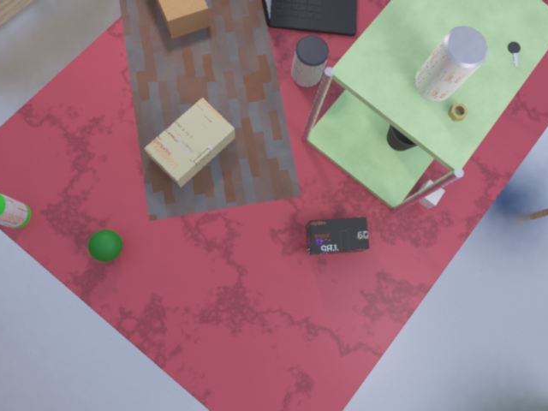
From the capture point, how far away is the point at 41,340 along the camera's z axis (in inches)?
70.58

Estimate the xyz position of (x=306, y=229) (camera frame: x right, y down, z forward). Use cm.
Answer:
(7.2, 5.2, 102.0)

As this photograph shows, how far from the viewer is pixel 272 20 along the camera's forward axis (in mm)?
1112

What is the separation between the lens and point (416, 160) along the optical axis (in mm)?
1064

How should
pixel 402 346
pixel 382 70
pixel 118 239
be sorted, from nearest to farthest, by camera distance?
1. pixel 382 70
2. pixel 118 239
3. pixel 402 346

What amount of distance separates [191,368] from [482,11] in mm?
880

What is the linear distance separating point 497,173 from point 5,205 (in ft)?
3.505

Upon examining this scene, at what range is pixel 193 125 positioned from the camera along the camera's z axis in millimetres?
998

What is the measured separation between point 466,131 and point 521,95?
521mm

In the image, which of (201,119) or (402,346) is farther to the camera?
(402,346)

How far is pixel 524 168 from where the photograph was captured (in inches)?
81.00

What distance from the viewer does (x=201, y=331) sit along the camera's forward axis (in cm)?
97.3

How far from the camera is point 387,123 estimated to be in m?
1.077

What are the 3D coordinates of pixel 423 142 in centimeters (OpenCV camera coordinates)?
(24.2, -10.2, 73.3)

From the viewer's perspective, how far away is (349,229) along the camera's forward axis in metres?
0.960

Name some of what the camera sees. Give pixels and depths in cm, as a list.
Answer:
- key (514, 50): 77.4 cm
- nut (461, 109): 74.2 cm
- box (336, 235): 95.6 cm
- can (451, 63): 63.8 cm

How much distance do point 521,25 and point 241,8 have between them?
0.635 metres

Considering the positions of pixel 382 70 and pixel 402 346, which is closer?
pixel 382 70
